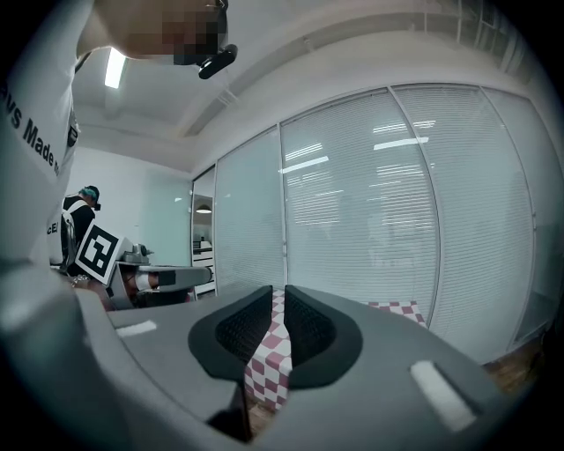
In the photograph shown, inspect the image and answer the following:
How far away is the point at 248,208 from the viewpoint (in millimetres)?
1427

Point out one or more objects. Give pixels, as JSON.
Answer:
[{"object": "checked cloth", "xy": [401, 307]}]

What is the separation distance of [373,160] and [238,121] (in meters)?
1.913

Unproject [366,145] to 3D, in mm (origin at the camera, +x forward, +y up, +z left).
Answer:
(847, 602, -652)

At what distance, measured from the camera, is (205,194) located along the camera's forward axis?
2341 mm

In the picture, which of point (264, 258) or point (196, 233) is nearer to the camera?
point (264, 258)

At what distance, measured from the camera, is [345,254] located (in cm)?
89.7

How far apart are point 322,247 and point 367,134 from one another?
0.980m

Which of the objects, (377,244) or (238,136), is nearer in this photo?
(377,244)

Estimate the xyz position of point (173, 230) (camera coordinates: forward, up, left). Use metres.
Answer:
(2.049, -0.130, 1.995)

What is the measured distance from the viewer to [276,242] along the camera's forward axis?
47.40 inches

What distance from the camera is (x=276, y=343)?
1.592 ft

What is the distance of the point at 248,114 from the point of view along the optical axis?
158.1 centimetres

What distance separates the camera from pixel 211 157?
77.52 inches

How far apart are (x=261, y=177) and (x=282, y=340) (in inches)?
53.23

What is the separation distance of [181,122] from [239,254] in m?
2.915

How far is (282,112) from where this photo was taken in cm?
128.0
